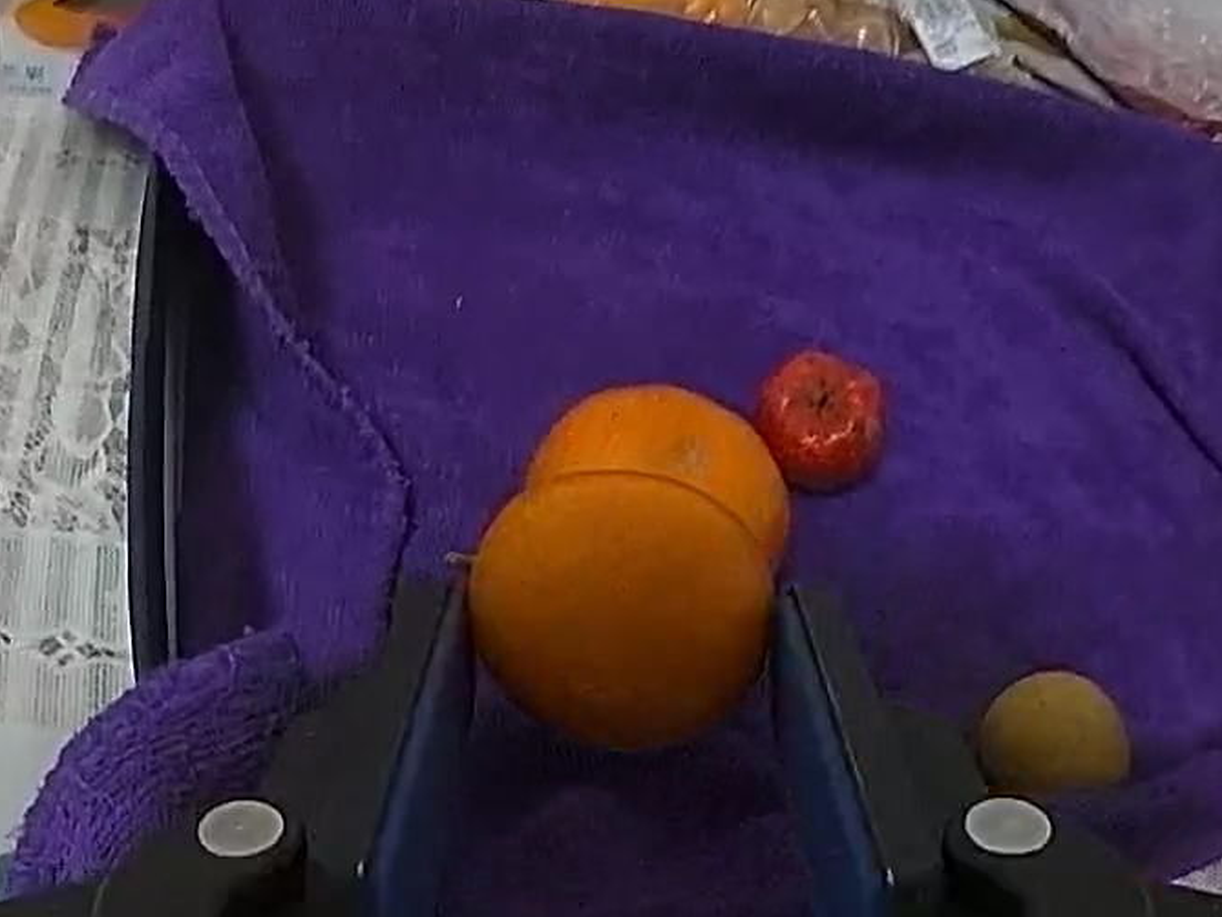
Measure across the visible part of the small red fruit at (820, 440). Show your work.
True size ≈ 2.5 cm
Opposite edges: (820, 351), (820, 490)
Size in pixels = 490 - 351 = 139 px
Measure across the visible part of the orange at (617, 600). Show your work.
True size ≈ 3.0 cm
Opposite edges: (598, 744), (635, 471)
Size in pixels = √((635 - 598)² + (744 - 471)²) = 275 px
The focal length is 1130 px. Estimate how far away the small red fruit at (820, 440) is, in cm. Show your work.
Distance from the camera = focal length · true size / size in pixels = 1130 · 2.5 / 139 = 20.3 cm
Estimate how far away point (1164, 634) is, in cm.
20.3
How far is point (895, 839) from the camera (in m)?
0.076
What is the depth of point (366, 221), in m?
0.224
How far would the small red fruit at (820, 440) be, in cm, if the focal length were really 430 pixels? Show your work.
Distance from the camera = focal length · true size / size in pixels = 430 · 2.5 / 139 = 7.7 cm
